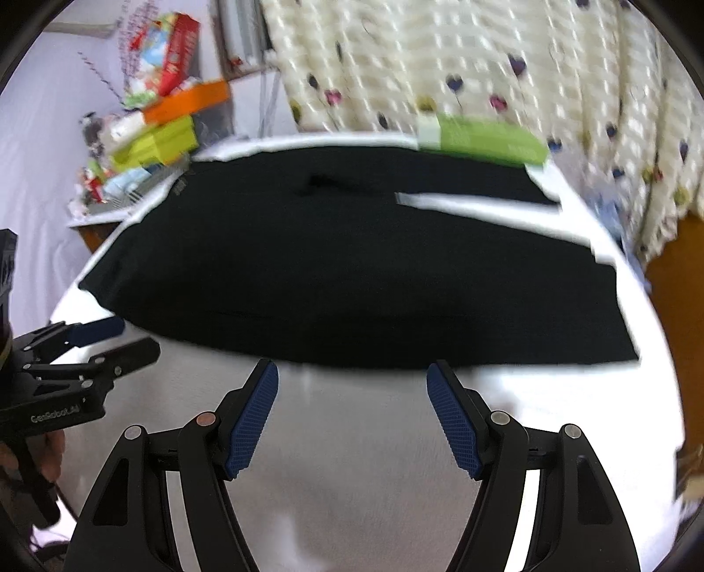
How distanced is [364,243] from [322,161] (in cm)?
17.4

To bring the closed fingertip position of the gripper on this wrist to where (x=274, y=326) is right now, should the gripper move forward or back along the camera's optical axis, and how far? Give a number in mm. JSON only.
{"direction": "forward", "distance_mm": 39}

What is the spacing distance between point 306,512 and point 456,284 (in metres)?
0.167

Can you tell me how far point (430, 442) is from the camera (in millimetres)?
116

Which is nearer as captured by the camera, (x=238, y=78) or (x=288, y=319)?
(x=288, y=319)

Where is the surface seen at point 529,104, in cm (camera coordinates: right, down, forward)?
(43.5, -46.4, 42.3)

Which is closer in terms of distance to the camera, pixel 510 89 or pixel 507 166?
pixel 507 166

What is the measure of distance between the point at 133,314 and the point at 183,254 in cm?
7.9

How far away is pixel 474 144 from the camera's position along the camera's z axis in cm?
36.8

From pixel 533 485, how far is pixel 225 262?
0.270 metres

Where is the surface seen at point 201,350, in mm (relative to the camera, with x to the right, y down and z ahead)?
(-102, 38, 164)

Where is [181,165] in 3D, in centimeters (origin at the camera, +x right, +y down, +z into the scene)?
(-43.5, -33.3, 53.9)

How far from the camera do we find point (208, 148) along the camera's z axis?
0.644 metres

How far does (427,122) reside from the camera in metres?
0.382

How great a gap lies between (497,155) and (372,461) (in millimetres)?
472

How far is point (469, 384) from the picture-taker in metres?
0.132

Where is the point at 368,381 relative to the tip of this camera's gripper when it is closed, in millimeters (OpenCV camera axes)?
(9, 10, 13)

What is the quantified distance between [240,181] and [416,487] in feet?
1.269

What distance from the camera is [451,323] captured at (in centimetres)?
15.7

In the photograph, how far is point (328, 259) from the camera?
0.674ft

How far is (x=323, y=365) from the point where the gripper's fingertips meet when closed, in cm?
2.7

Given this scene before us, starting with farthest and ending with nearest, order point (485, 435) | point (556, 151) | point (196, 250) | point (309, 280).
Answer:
point (556, 151)
point (196, 250)
point (309, 280)
point (485, 435)

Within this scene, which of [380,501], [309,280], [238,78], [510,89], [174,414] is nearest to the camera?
[380,501]

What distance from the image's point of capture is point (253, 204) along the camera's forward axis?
0.283 meters

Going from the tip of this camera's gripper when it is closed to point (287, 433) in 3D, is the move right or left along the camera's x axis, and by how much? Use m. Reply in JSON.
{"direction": "left", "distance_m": 0.034}

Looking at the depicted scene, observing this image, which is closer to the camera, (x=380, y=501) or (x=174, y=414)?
(x=380, y=501)

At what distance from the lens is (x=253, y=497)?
101 mm
